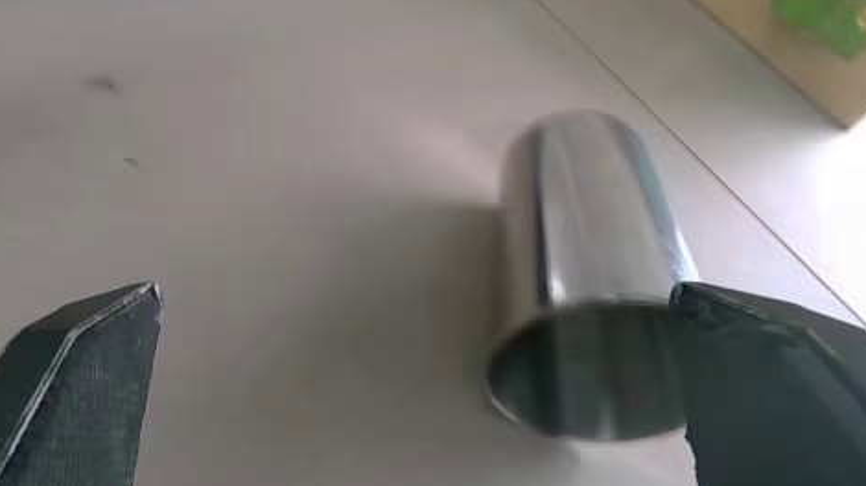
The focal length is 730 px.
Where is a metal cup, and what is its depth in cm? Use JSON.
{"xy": [596, 254], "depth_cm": 17.8}
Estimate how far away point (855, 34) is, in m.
0.330
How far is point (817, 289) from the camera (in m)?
0.271
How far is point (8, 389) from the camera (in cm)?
6.7
